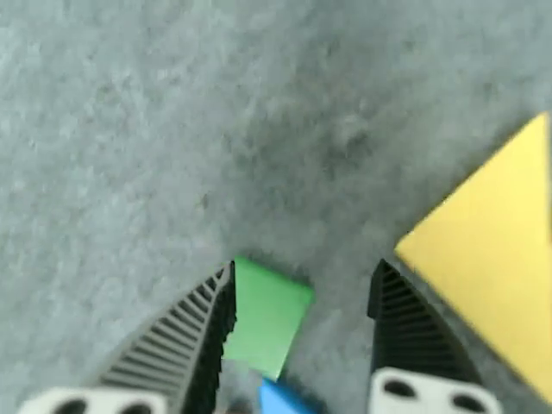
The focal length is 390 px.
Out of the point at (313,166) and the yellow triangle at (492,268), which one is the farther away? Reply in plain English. For the point at (313,166) versus the yellow triangle at (492,268), the deeper object is the point at (313,166).
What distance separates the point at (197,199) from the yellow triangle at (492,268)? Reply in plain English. The vector from the point at (197,199) to the yellow triangle at (492,268) has a length of 11.5 cm.
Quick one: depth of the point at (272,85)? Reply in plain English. The camera sees the point at (272,85) at a depth of 16.6 cm.
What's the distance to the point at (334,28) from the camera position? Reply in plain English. Looking through the camera, the point at (334,28) is about 16.0 cm away.
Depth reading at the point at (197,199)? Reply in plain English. The point at (197,199) sits 16.9 cm from the camera.
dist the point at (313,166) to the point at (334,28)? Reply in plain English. A string stretched from the point at (313,166) to the point at (334,28) would measure 5.6 cm.
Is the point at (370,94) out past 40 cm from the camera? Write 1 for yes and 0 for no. 0
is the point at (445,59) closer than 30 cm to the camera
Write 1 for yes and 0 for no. 1
